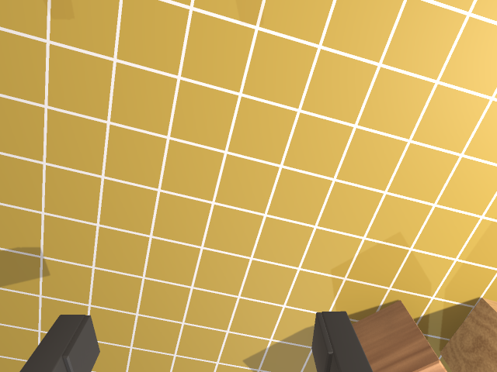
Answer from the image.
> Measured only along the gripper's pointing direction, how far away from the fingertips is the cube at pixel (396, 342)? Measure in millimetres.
~65 millimeters
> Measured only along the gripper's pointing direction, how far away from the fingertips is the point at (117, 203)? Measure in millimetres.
~101 millimeters
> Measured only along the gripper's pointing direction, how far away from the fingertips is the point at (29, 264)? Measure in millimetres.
~100 millimeters
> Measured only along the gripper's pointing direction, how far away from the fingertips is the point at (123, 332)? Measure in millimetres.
~97 millimeters
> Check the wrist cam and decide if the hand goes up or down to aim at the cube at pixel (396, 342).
down
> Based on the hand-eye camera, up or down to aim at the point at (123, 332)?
down
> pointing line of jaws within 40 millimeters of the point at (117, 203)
no
